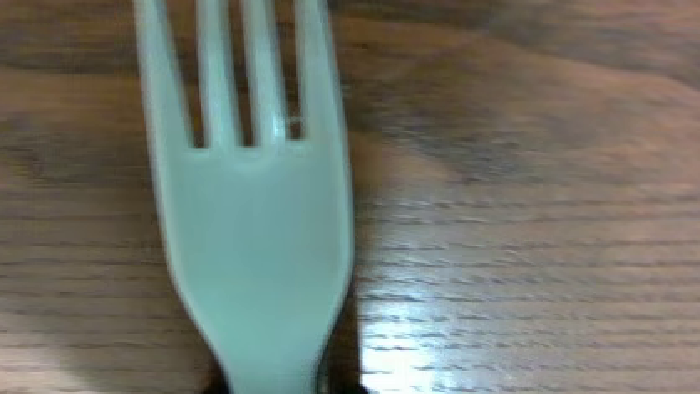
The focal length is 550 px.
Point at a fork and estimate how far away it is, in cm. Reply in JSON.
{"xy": [253, 202], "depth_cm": 7.2}
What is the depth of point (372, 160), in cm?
7.7
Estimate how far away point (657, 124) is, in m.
0.08
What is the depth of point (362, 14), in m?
0.07
